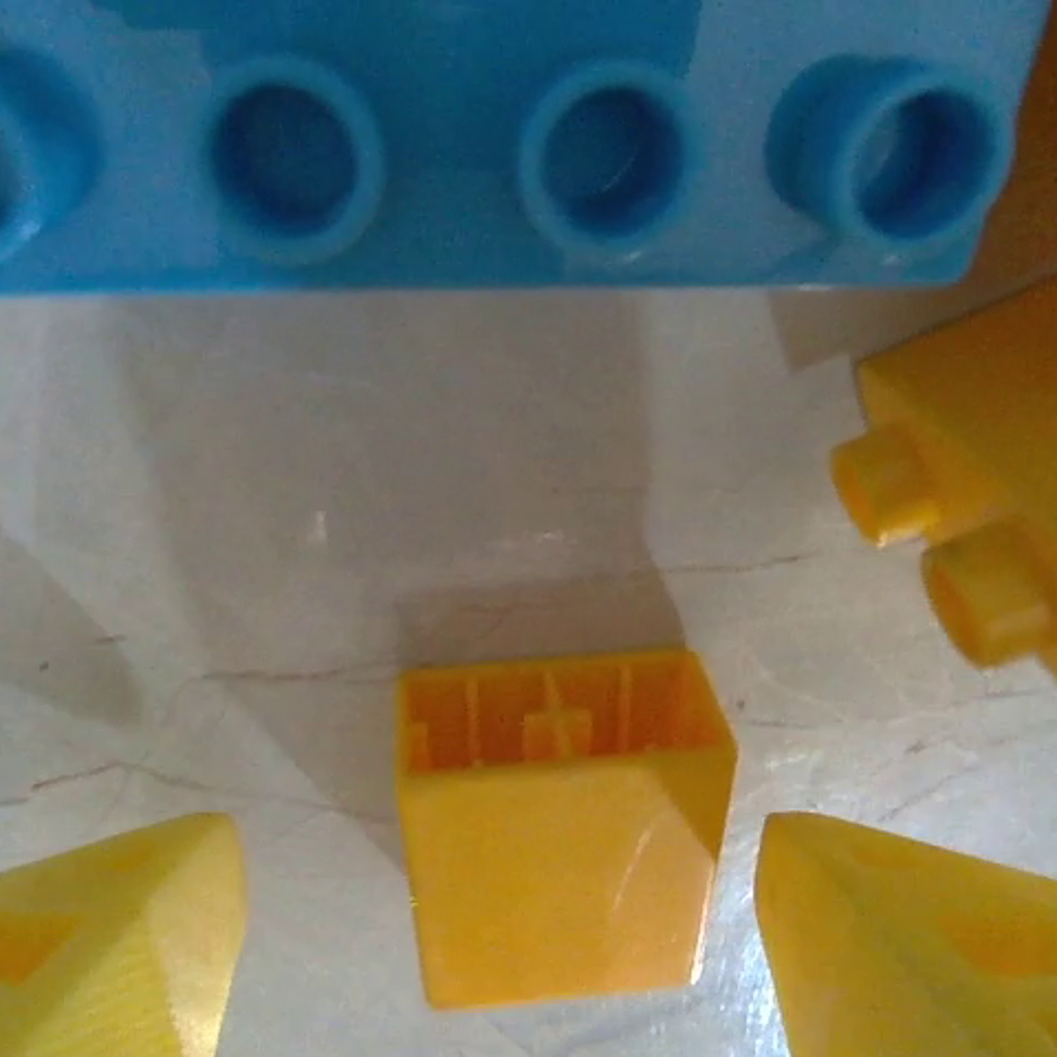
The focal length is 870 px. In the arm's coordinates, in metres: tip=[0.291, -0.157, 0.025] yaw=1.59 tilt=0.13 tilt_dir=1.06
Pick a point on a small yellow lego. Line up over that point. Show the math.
Small yellow lego: at (558, 826)
Going straight down, the gripper lands at: (501, 858)
Offset right in the image: about 0.004 m
Offset up in the image: about 0.012 m
Image right, in the arm's axes = (cos(yaw), sin(yaw)) = (cos(1.59), sin(1.59)) = (-0.019, 1.000)
Image up, in the arm's axes = (-sin(yaw), cos(yaw)) = (-1.000, -0.019)
Move = offset right * image right + offset up * image up = 0.004 * (-0.019, 1.000) + 0.012 * (-1.000, -0.019) = (-0.012, 0.004) m
Target = tip + move = (0.291, -0.157) + (-0.012, 0.004) = (0.279, -0.153) m
Length of the move = sqrt((-0.012)^2 + 0.004^2) = 0.013 m
Already lined up (within 0.02 m)? 0.013 < 0.02, so yes
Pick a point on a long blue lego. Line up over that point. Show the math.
Long blue lego: at (441, 133)
Going straight down, the gripper lands at: (501, 858)
Offset right in the image: about -0.005 m
Offset up in the image: about 0.072 m
Image right, in the arm's axes = (cos(yaw), sin(yaw)) = (cos(1.59), sin(1.59)) = (-0.019, 1.000)
Image up, in the arm's axes = (-sin(yaw), cos(yaw)) = (-1.000, -0.019)
Move = offset right * image right + offset up * image up = -0.005 * (-0.019, 1.000) + 0.072 * (-1.000, -0.019) = (-0.072, -0.006) m
Target = tip + move = (0.291, -0.157) + (-0.072, -0.006) = (0.219, -0.163) m
Length of the move = sqrt((-0.072)^2 + (-0.006)^2) = 0.072 m
Already lined up (within 0.02 m)? 0.072 >= 0.02, so no
